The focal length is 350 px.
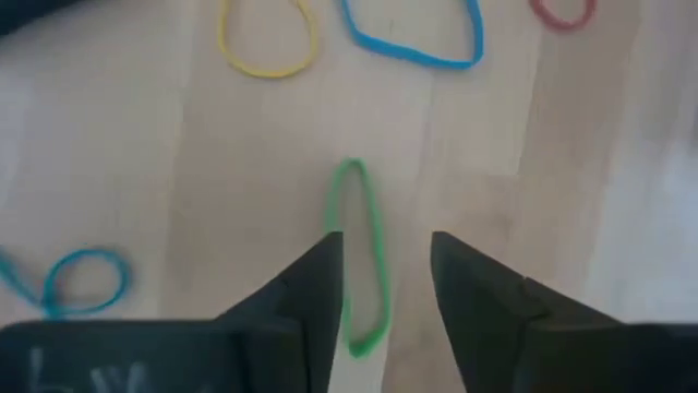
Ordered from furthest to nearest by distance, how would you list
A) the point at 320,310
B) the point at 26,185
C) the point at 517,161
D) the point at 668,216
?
the point at 668,216
the point at 517,161
the point at 26,185
the point at 320,310

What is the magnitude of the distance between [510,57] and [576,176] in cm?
6.3

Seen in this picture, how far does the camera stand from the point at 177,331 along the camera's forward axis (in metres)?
0.034

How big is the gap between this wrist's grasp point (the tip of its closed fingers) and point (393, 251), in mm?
40

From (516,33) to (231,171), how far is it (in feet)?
0.431

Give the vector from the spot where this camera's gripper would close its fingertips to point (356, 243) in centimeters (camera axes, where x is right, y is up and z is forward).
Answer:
(-0.7, -0.2, 3.5)

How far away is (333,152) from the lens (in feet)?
0.455

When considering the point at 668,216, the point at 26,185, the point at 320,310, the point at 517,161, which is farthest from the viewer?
the point at 668,216

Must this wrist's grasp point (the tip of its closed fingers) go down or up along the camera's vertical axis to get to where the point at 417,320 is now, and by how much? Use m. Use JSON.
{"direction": "down", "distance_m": 0.036}

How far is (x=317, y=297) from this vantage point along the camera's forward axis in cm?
7.8

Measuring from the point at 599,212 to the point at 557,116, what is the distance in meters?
0.051

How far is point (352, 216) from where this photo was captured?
5.62 inches

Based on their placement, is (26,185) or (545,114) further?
(545,114)

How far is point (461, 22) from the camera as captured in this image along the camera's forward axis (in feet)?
0.474

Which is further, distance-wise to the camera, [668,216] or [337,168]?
[668,216]

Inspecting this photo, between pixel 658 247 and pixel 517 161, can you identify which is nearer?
pixel 517 161

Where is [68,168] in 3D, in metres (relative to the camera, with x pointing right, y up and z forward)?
(-0.096, 0.009, 0.120)

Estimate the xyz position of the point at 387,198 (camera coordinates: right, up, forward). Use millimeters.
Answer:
(16, -1, 145)

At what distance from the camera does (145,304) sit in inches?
5.09

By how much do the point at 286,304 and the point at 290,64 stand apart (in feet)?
0.319

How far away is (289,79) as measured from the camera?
0.436 feet

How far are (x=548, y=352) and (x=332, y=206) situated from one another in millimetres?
96

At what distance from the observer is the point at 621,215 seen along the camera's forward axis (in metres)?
0.170

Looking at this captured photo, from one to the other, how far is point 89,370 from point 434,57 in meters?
0.144

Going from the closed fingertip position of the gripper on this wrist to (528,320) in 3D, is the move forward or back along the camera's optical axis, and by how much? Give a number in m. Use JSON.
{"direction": "back", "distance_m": 0.050}

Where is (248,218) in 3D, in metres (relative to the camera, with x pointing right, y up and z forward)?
(-0.038, -0.009, 0.134)

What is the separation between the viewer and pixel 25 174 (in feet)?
0.387
